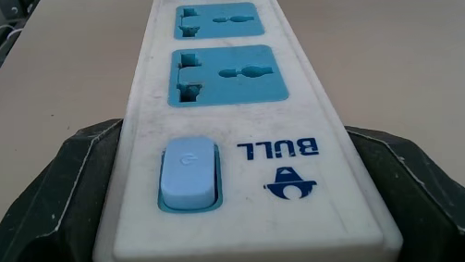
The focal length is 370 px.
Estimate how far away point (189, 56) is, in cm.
12.3
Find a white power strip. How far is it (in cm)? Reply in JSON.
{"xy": [294, 210], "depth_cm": 6.8}
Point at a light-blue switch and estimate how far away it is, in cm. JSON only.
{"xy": [188, 179], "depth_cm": 7.1}
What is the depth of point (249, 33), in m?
0.134
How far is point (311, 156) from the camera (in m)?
0.078
